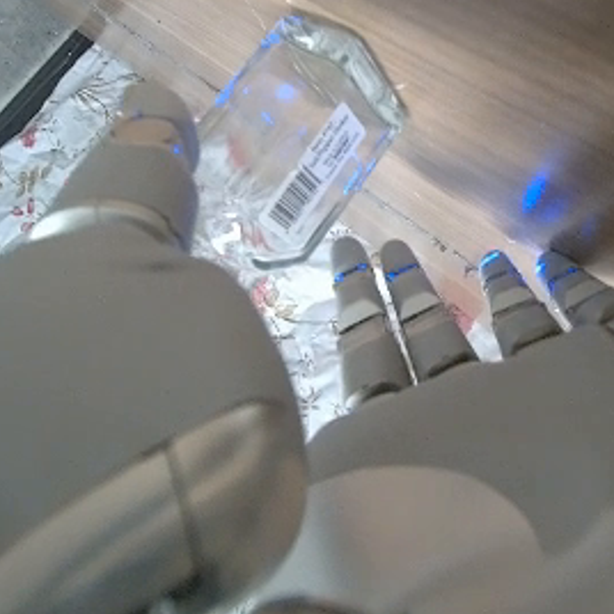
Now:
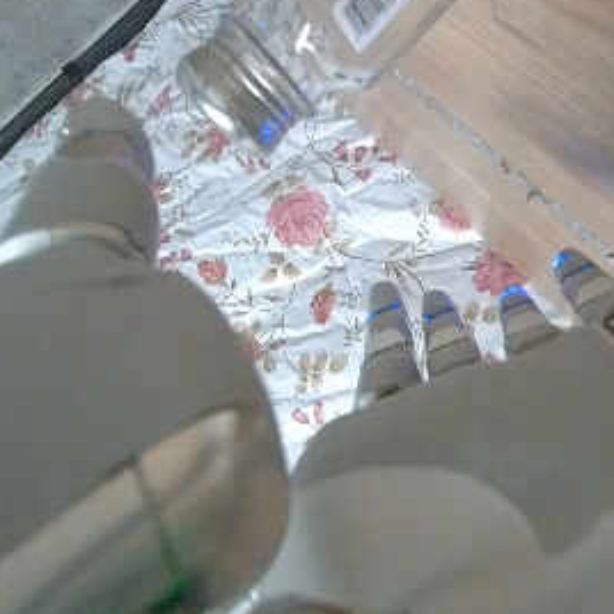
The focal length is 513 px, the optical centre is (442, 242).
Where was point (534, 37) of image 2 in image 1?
[452, 169]
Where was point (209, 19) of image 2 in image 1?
[113, 92]
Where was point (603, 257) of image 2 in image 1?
hidden
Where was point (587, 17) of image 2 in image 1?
[497, 168]
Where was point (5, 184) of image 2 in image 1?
out of view
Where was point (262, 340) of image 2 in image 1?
hidden
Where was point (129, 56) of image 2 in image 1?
[27, 141]
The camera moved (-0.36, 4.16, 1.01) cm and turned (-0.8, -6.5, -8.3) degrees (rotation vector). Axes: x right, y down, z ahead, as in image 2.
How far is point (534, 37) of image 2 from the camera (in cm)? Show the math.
In image 1: (452, 169)
Lens distortion: small, but non-square pixels can throw off triangulation
Depth ~ 18.5 cm
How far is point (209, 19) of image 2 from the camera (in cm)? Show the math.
In image 1: (113, 92)
Lens distortion: small, but non-square pixels can throw off triangulation
Depth ~ 81.5 cm
